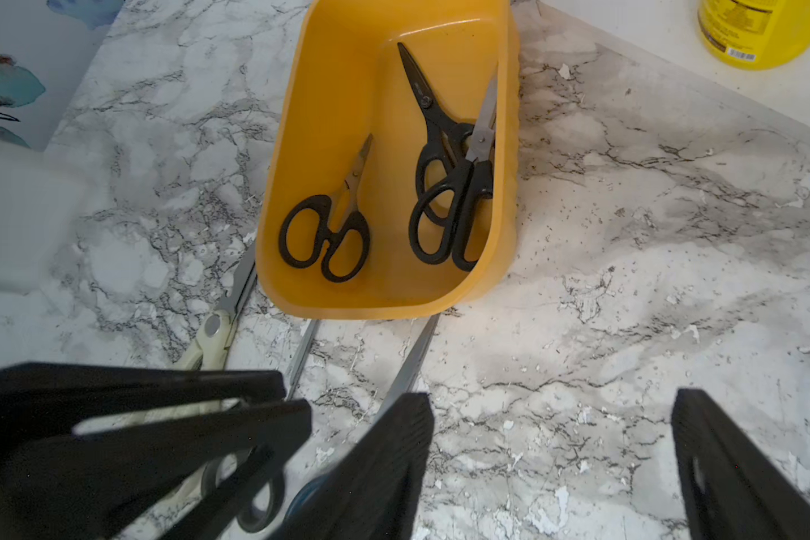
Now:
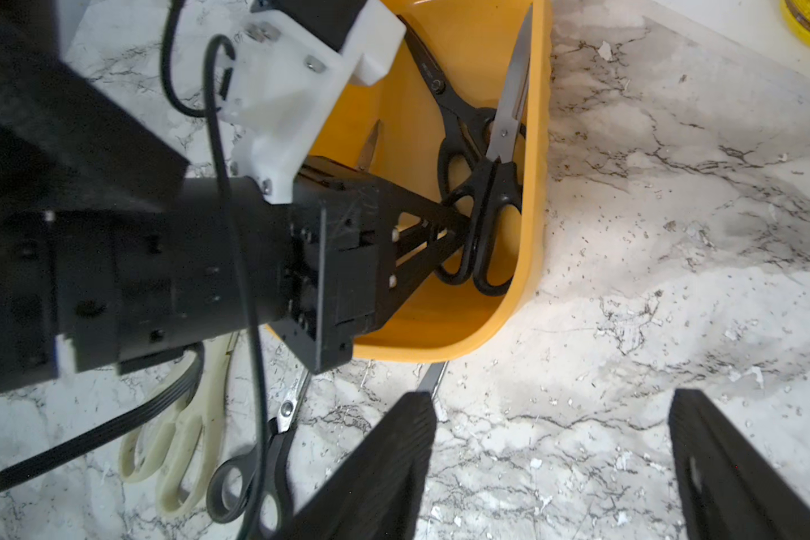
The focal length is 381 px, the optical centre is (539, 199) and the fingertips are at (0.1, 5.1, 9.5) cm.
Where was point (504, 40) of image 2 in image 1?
[479, 64]
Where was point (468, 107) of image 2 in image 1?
[449, 121]
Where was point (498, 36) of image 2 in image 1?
[473, 60]
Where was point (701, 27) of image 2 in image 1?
[638, 49]
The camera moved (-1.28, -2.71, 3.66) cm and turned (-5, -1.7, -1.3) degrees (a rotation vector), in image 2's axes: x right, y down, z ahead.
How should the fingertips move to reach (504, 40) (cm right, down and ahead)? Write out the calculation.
Same point in image 1: (479, 64)
Lens distortion: small
Corrected for the turn = (479, 64) rotated by (5, 1.7, 1.3) degrees = (492, 25)
Parallax in y = 25 - 40 = -15 px
Pixels from centre = 25 - 199 = -174 px
Depth = (focal length * move down - pixels from centre * move ahead) / parallax = (381 * (-2.71) - (-174) * 3.66) / (-15) = (-1032.51 - (-636.84)) / (-15) = -395.67 / (-15) = 26.4 cm
Right of the camera: about -2.5 cm
Down from the camera: about -10.3 cm
From the fingertips = (right, down, depth) - fingertips = (-2.5, -10.3, 26.4) - (0.1, 5.1, 9.5) = (-2.6, -15.4, 16.9) cm
Between the fingers? no
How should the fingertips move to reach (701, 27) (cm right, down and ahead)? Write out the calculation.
Same point in image 1: (638, 49)
Lens distortion: small
Corrected for the turn = (638, 49) rotated by (5, 1.7, 1.3) degrees = (658, 10)
Parallax in x = 658 - 701 = -43 px
Pixels from centre = 658 - 539 = 119 px
Depth = (focal length * move right - pixels from centre * move ahead) / parallax = (381 * (-1.28) - 119 * 3.66) / (-43) = (-487.68 - 435.54) / (-43) = -923.22 / (-43) = 21.5 cm
Right of the camera: about 9.1 cm
Down from the camera: about -9.1 cm
From the fingertips = (right, down, depth) - fingertips = (9.1, -9.1, 21.5) - (0.1, 5.1, 9.5) = (9.0, -14.2, 12.0) cm
Between the fingers? no
